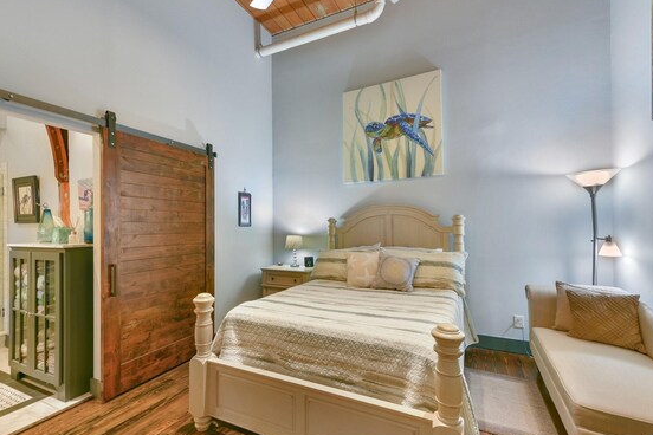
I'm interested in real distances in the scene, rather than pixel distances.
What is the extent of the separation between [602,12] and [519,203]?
1.83 m

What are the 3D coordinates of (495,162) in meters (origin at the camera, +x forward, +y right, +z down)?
(3.12, 1.73, -0.56)

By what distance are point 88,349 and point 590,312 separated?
11.7 ft

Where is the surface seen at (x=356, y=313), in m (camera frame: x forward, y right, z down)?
(1.90, 0.19, 0.62)

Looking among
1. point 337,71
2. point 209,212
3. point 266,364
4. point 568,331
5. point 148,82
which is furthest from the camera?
point 337,71

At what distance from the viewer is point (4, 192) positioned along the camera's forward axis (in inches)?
128

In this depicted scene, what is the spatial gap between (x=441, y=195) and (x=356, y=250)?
3.69ft

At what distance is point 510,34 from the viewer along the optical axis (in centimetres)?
310

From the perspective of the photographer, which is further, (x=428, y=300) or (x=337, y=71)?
(x=337, y=71)

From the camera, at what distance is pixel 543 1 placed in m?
2.99

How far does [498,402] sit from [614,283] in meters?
1.62

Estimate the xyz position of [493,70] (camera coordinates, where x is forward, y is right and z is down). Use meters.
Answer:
(3.15, 1.73, -1.52)

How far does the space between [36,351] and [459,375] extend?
3.05 m

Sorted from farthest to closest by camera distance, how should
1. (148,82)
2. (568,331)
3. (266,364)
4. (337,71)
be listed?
(337,71)
(148,82)
(568,331)
(266,364)

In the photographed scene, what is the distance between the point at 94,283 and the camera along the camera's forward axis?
2.23m

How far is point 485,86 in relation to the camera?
3.18 m

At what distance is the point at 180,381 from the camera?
96.3 inches

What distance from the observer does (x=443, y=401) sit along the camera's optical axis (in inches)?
48.9

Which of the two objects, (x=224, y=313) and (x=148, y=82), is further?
(x=224, y=313)

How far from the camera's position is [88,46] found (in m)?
2.14

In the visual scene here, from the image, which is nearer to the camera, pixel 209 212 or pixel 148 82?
pixel 148 82

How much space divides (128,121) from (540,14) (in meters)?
3.92

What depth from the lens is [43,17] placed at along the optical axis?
74.9 inches
